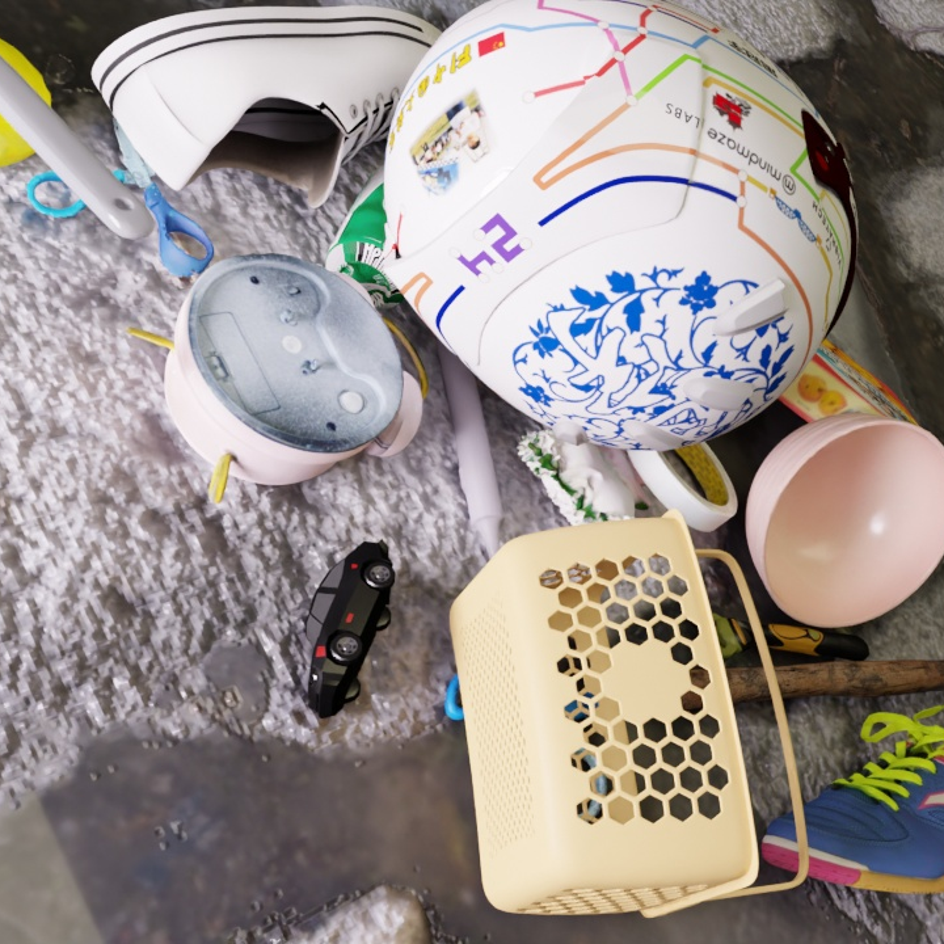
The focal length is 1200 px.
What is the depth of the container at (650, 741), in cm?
60.3
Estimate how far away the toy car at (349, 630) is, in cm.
58.8
